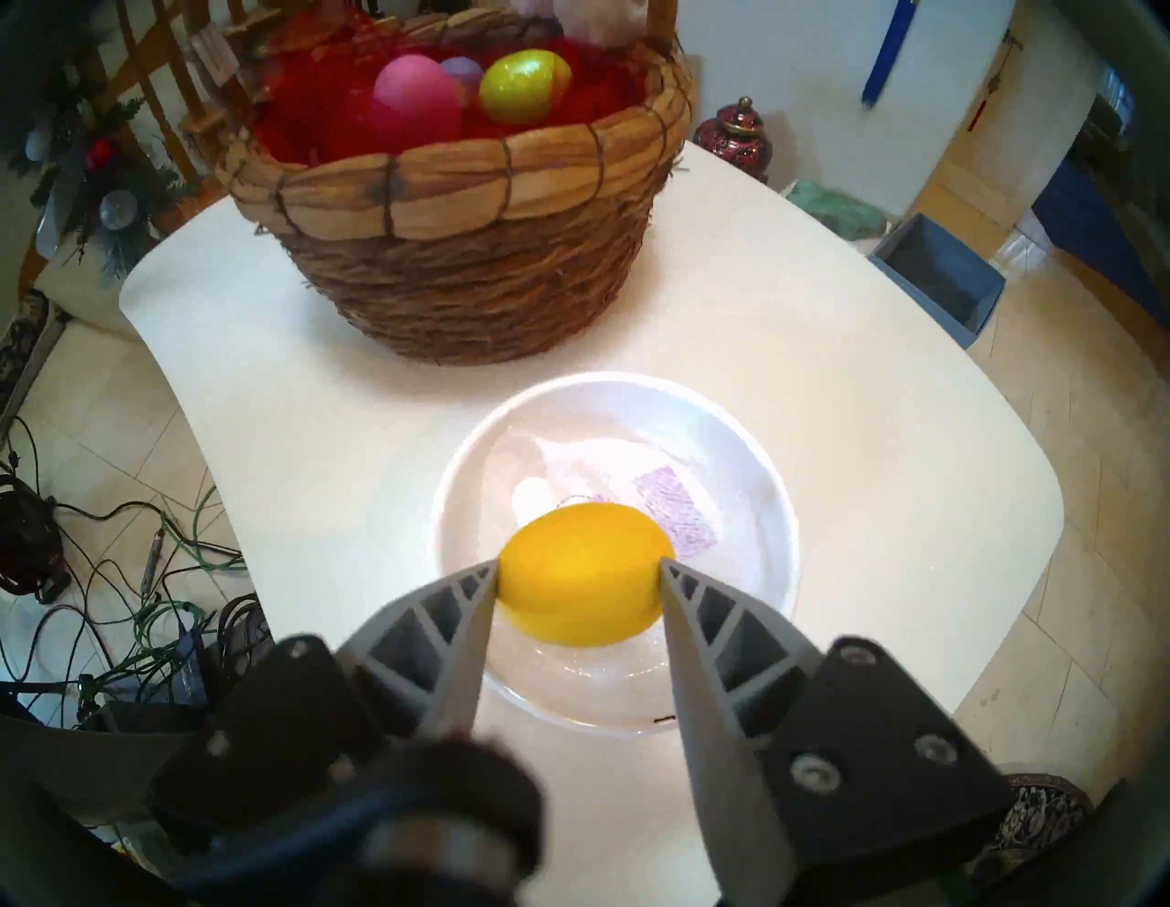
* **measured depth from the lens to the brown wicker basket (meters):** 0.173
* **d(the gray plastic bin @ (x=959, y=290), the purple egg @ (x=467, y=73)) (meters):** 1.534
